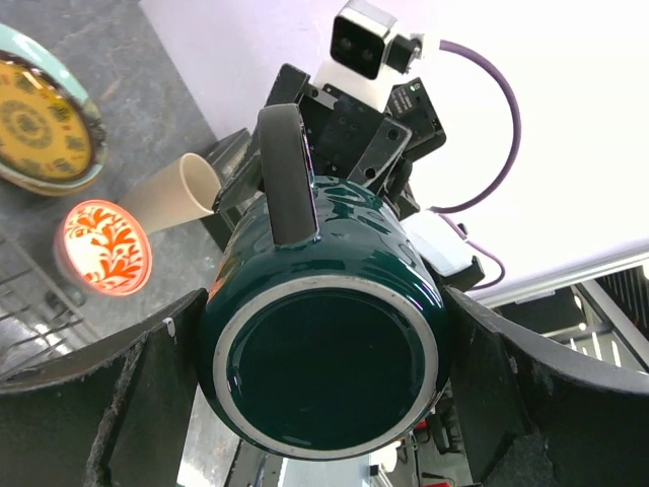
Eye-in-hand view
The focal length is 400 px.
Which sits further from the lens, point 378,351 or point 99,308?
Point 99,308
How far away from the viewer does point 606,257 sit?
101.1 cm
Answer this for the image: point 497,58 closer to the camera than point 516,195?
Yes
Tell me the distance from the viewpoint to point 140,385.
9.0 cm
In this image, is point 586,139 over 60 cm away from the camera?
Yes
